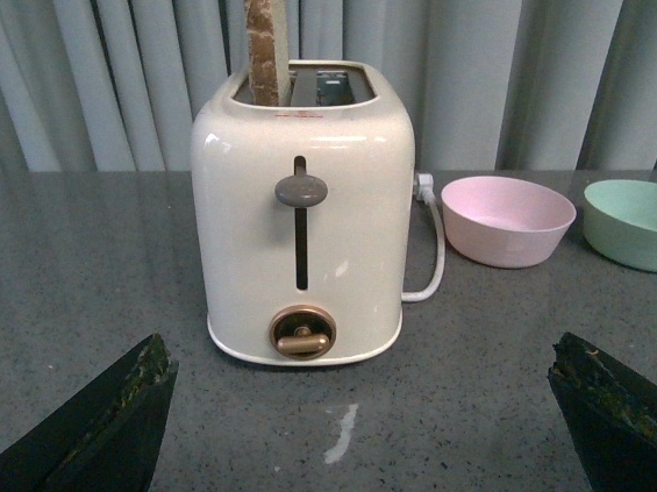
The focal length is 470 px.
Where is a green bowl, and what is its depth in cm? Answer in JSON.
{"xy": [621, 236], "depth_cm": 40.1}
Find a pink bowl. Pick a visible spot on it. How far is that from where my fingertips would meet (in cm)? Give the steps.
Where the fingertips would meet: pixel (353, 340), depth: about 10.2 cm
Pink bowl: pixel (523, 235), depth: about 38.1 cm
Ahead = object depth - fingertip depth = 38.1 - 10.2 = 27.9 cm
Right of the fingertips: about 16.5 cm
Down from the fingertips: about -2.7 cm
Distance = sqrt(ahead^2 + right^2 + down^2) = sqrt(27.9^2 + 16.5^2 + (-2.7)^2) = 32.5 cm
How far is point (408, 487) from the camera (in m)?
0.23
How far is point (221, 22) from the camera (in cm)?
52.4
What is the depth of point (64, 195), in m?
0.55
